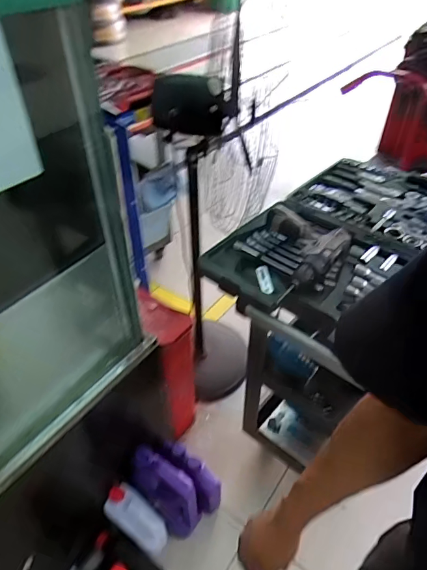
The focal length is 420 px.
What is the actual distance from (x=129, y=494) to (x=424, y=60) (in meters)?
2.61

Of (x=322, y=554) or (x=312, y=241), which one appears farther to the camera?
(x=322, y=554)

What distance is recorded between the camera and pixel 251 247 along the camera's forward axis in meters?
0.95

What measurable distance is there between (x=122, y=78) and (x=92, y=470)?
4.536ft

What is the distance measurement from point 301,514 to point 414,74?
7.505 ft

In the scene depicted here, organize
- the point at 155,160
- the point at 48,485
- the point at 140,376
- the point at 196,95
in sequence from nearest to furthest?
the point at 196,95 → the point at 48,485 → the point at 140,376 → the point at 155,160

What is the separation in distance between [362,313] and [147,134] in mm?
1503

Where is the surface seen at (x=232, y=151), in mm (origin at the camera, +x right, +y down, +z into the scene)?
(47, -332, 1046)

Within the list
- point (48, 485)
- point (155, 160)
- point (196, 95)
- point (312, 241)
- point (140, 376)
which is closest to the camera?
point (312, 241)

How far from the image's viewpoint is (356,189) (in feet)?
3.79

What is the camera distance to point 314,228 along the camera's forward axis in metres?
0.98

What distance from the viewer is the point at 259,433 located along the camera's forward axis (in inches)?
52.18

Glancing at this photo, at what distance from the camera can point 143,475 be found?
3.809 feet

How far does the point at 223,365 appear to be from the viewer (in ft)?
5.76

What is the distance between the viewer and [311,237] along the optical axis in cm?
92.8

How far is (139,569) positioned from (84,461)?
330 millimetres

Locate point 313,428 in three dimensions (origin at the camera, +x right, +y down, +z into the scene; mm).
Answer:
(308, 443, 1275)

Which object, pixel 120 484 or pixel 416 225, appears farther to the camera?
pixel 120 484

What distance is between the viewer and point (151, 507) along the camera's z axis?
115.3 centimetres

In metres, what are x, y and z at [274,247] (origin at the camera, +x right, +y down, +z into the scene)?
(0.139, -0.084, 0.953)

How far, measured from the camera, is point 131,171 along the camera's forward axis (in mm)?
1243

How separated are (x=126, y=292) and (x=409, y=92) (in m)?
2.15

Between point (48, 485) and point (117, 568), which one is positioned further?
point (48, 485)
